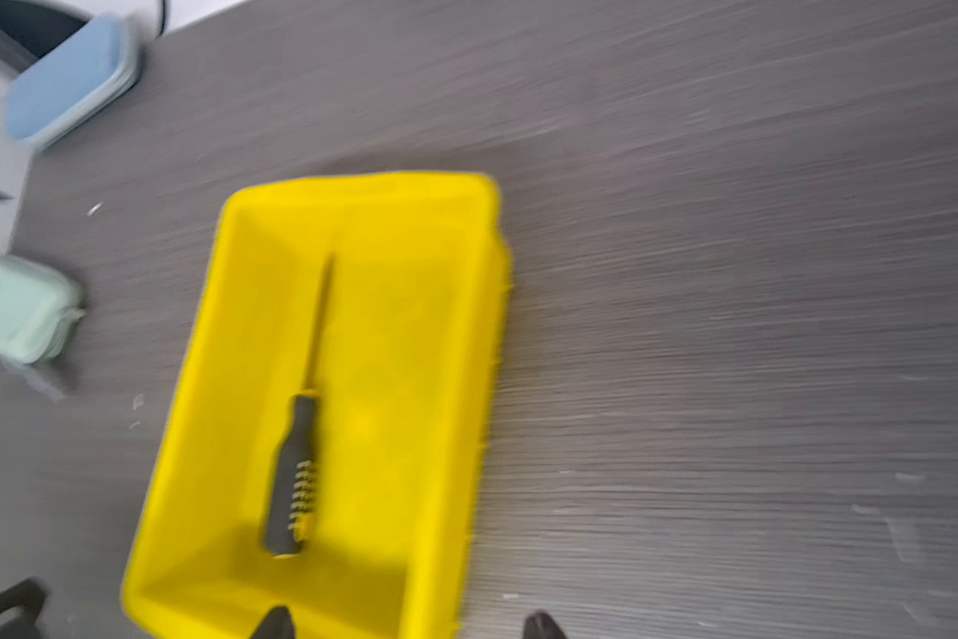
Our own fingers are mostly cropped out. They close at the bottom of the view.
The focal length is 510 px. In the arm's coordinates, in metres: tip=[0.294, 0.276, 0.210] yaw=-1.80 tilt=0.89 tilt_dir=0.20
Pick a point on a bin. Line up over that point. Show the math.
Bin: pixel (405, 372)
Spot straight below the gripper: (586, 558)
Error right in the image ≈ -0.100 m
Error up in the image ≈ 0.102 m
Image right, in the arm's axes = (cos(yaw), sin(yaw)) = (cos(-1.80), sin(-1.80)) = (-0.227, -0.974)
Image up, in the arm's axes = (-sin(yaw), cos(yaw)) = (0.974, -0.227)
Move = error right * image right + error up * image up = -0.100 * (-0.227, -0.974) + 0.102 * (0.974, -0.227) = (0.122, 0.074) m
New position = tip + move = (0.294, 0.276) + (0.122, 0.074) = (0.416, 0.350) m
Distance to move = sqrt(0.122^2 + 0.074^2) = 0.143 m
Lined up already (within 0.02 m)? 0.143 >= 0.02, so no
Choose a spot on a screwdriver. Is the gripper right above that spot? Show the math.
Screwdriver: pixel (298, 471)
Spot straight below the gripper: (586, 558)
Error right in the image ≈ -0.155 m
Error up in the image ≈ 0.044 m
Image right, in the arm's axes = (cos(yaw), sin(yaw)) = (cos(-1.80), sin(-1.80)) = (-0.227, -0.974)
Image up, in the arm's axes = (-sin(yaw), cos(yaw)) = (0.974, -0.227)
Move = error right * image right + error up * image up = -0.155 * (-0.227, -0.974) + 0.044 * (0.974, -0.227) = (0.078, 0.141) m
New position = tip + move = (0.294, 0.276) + (0.078, 0.141) = (0.372, 0.417) m
Distance to move = sqrt(0.078^2 + 0.141^2) = 0.161 m
Lined up (within 0.02 m)? 0.161 >= 0.02, so no
